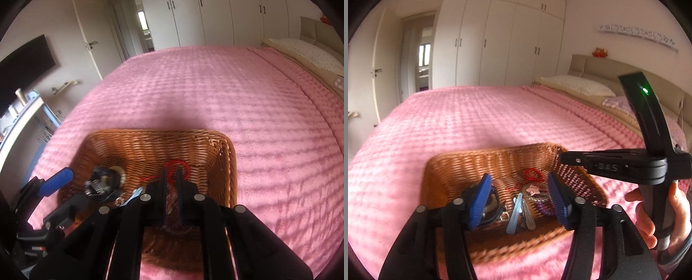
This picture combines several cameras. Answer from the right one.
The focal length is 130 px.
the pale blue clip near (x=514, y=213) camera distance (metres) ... 0.188
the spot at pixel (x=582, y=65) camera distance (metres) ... 1.396
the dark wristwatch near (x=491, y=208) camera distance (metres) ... 0.173
